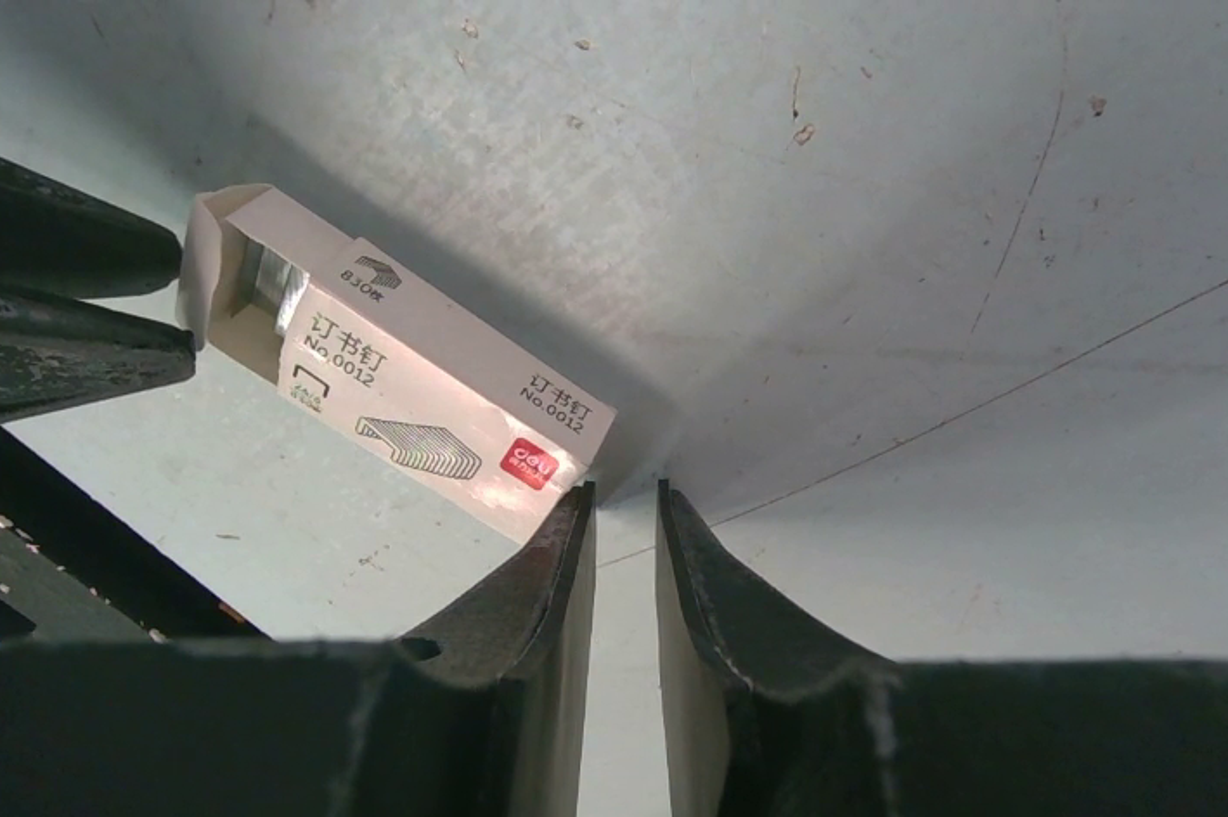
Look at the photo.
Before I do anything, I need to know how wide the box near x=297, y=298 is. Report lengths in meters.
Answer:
0.031
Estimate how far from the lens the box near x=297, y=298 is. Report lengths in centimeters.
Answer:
12.2
